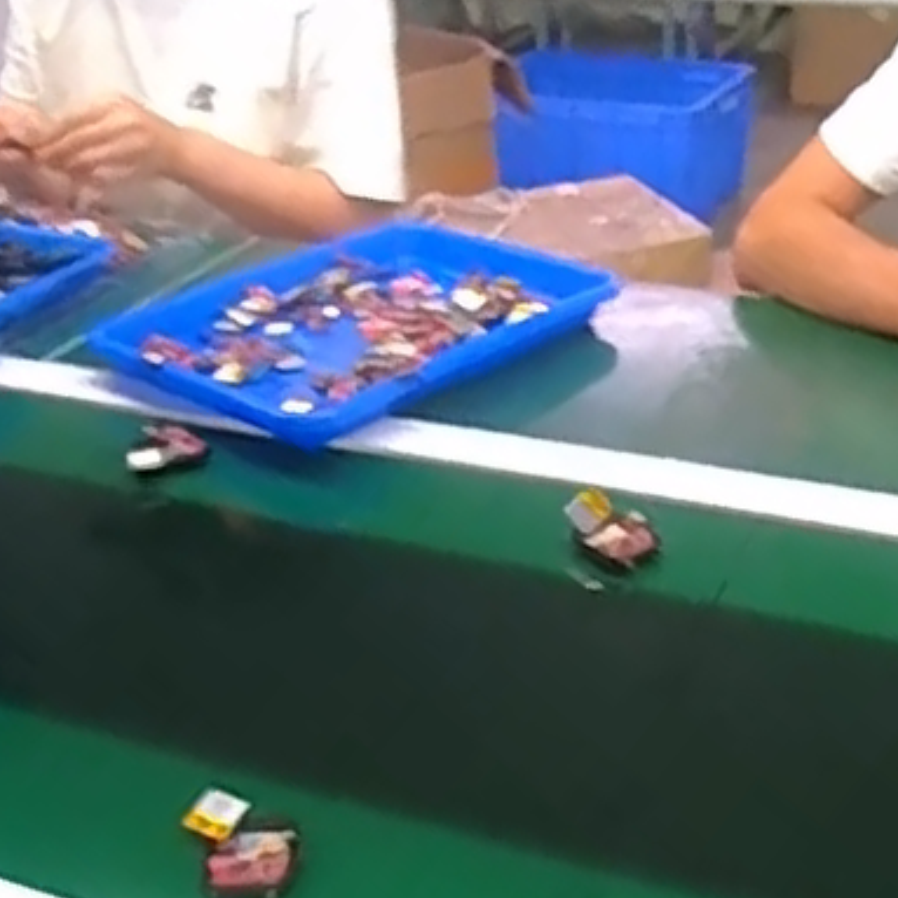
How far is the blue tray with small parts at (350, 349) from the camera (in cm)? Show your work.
Edges: (86, 342), (613, 283)
Real size ~ 39.4 cm
Size in pixels = sqrt((613 - 86)**2 + (342 - 283)**2) = 530 px
Focal length ~ 1440 px
Depth = focal length * real size / size in pixels = 1440 * 39.4 / 530 = 107.0 cm
